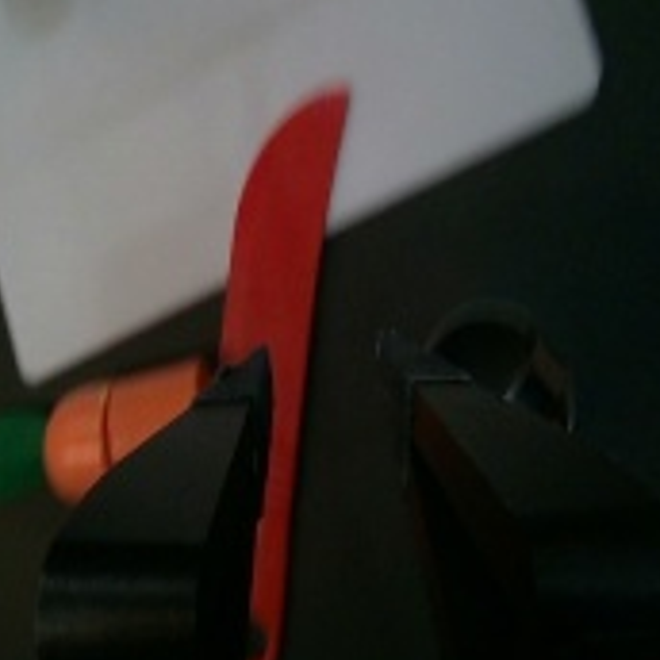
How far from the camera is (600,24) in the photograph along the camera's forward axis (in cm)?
23.1

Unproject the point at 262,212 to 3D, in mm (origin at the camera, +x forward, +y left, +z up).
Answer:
(253, 29, 37)

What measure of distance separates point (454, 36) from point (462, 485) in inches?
7.05

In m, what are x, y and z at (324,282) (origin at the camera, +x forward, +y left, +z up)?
(0.253, 0.003, 0.015)

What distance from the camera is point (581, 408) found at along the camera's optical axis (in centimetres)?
24.0

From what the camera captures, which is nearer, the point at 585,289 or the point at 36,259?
the point at 585,289

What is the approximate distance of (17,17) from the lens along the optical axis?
26.9 centimetres

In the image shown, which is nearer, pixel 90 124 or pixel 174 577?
pixel 174 577

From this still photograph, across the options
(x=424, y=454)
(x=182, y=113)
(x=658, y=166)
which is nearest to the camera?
(x=424, y=454)

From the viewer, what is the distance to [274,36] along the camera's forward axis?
25.0cm

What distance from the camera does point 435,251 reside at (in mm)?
246

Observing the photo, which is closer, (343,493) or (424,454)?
(424,454)

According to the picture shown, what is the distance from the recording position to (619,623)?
74 millimetres

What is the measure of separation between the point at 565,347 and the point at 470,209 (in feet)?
0.180

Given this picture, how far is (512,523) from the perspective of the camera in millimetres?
79

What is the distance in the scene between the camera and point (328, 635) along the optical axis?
0.261 meters

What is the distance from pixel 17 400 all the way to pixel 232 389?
0.209 m

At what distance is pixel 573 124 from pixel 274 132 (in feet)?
0.390

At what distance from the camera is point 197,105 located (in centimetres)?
25.8

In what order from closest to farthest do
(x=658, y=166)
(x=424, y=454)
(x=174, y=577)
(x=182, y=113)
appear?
(x=174, y=577) < (x=424, y=454) < (x=658, y=166) < (x=182, y=113)

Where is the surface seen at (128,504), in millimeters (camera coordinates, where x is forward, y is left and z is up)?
(82, 28, -18)

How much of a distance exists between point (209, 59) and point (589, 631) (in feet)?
0.757

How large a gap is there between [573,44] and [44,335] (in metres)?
0.247
